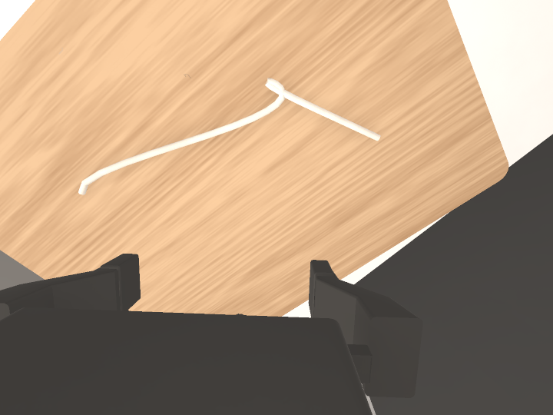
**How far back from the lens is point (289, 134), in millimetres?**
Depth: 235 mm.

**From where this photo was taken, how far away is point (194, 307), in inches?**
Approximately 12.0 in.

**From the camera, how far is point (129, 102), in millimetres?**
216 mm.

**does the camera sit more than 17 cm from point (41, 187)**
yes

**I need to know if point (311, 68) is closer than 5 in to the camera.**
no

